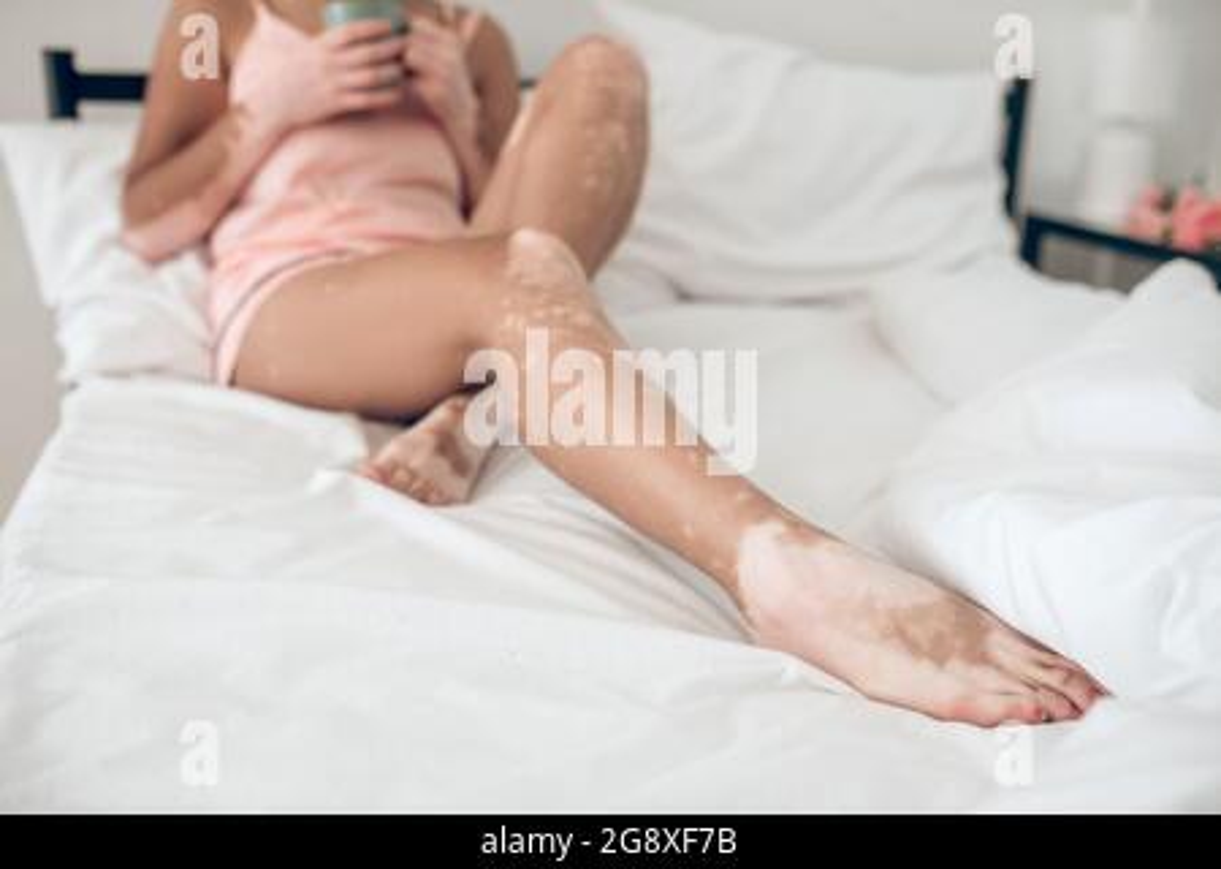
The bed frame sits 2.68 metres from the camera.
